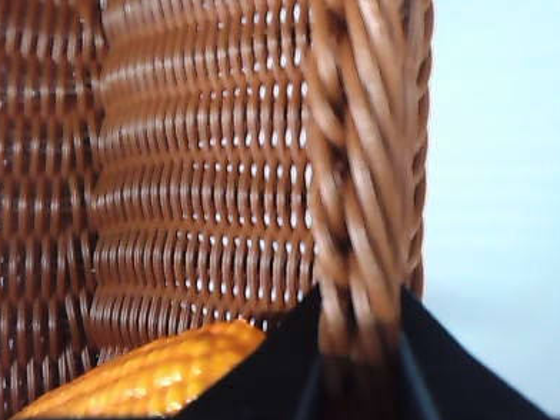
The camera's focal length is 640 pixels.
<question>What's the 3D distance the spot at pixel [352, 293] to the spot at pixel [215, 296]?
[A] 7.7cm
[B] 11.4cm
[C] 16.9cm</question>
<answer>B</answer>
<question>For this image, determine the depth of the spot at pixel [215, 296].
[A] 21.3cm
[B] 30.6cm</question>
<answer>A</answer>
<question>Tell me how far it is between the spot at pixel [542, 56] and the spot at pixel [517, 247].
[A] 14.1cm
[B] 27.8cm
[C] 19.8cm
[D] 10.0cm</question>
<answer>D</answer>
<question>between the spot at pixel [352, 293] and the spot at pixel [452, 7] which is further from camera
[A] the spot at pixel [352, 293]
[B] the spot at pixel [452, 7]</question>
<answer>B</answer>
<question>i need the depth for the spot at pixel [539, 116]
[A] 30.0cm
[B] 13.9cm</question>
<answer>A</answer>
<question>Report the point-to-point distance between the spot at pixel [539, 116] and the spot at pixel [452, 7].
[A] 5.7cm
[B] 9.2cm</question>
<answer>B</answer>
